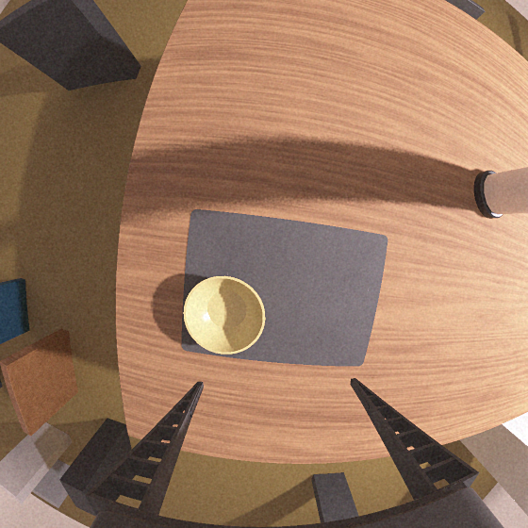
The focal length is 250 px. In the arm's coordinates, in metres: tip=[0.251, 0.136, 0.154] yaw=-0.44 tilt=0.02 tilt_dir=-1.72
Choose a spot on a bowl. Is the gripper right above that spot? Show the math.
Bowl: at (223, 315)
Going straight down, the gripper lands at: (268, 310)
Error right in the picture ≈ -0.061 m
Error up in the picture ≈ -0.006 m
Picture right, in the arm's axes = (cos(yaw), sin(yaw)) = (cos(-0.44), sin(-0.44)) = (0.905, -0.426)
Picture up, in the arm's axes = (-sin(yaw), cos(yaw)) = (0.426, 0.905)
Move = error right × picture right + error up × picture up = -0.061 × (0.905, -0.426) + (-0.006) × (0.426, 0.905) = (-0.058, 0.021) m
New position = tip + move = (0.251, 0.136) + (-0.058, 0.021) = (0.193, 0.157) m
Length of the move = √((-0.058)² + 0.021²) = 0.062 m
Lined up (within 0.02 m)? 0.062 ≥ 0.02, so no
